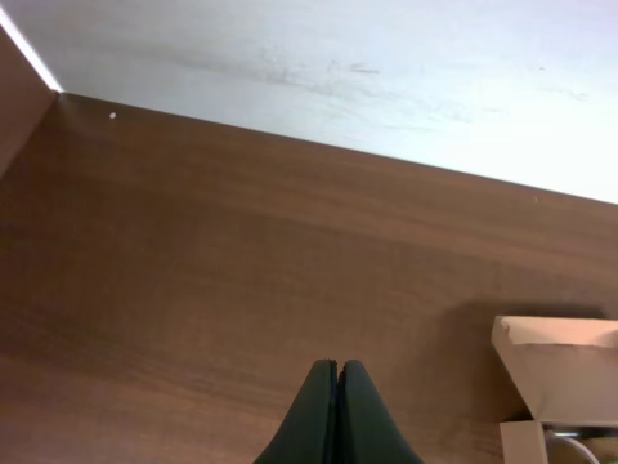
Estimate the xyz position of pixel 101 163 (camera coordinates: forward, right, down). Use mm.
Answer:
(696, -329, -110)

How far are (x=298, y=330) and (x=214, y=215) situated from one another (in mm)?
218

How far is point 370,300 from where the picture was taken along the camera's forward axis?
1.919ft

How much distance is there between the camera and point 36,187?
67.6cm

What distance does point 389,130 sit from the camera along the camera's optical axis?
639 mm

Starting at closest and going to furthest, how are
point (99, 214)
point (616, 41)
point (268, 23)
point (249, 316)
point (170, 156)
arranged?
point (616, 41)
point (268, 23)
point (249, 316)
point (99, 214)
point (170, 156)

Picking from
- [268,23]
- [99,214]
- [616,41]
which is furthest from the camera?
[99,214]

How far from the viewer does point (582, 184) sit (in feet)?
2.07

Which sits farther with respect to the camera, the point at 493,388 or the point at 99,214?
the point at 99,214

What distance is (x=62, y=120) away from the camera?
28.96 inches

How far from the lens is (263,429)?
516mm

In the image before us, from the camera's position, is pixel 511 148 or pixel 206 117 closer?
pixel 511 148

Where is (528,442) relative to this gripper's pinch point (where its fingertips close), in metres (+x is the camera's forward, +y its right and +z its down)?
(0.345, 0.236, 0.200)

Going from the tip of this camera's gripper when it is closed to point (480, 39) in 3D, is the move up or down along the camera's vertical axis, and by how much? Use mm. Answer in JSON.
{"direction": "up", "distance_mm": 255}

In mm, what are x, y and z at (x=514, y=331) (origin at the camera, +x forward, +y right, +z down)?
(543, 279, 136)

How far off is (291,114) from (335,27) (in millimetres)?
182

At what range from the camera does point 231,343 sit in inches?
22.19

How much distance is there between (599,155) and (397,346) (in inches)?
15.81

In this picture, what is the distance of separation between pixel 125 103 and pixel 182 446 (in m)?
0.56

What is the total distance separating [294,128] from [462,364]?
44.2 centimetres

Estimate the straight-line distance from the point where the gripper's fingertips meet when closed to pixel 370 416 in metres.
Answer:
0.03

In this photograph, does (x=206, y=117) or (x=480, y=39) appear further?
(x=206, y=117)

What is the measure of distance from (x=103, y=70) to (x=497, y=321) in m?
0.71

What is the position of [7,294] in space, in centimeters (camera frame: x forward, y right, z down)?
(60.1, -40.6, 8.5)

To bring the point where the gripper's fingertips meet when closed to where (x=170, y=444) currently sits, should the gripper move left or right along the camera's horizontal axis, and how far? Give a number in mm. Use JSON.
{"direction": "left", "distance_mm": 172}

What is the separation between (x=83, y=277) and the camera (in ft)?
2.00

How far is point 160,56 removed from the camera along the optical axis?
2.046 ft
